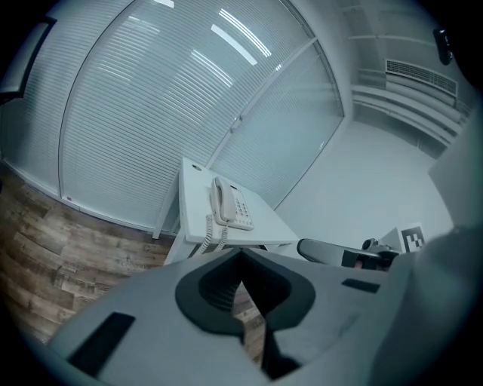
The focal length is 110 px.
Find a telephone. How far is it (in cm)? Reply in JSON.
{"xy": [230, 209], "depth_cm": 34.8}
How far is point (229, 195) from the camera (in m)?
0.376
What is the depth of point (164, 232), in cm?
95.0
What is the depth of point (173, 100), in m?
0.477
